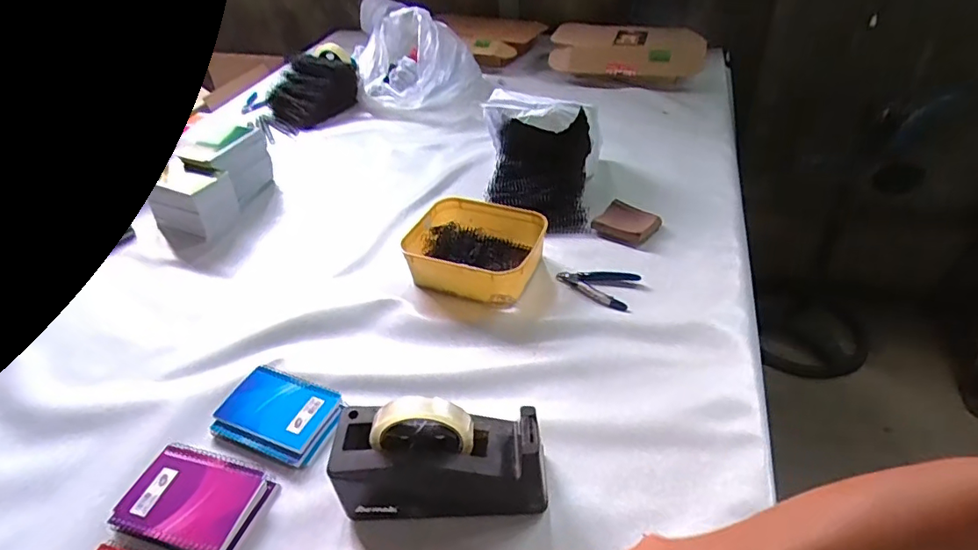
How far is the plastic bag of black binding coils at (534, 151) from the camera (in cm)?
95.5
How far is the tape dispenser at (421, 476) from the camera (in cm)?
52.5
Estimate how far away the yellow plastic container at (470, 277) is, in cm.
82.6
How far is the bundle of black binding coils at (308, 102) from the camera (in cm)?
133.4
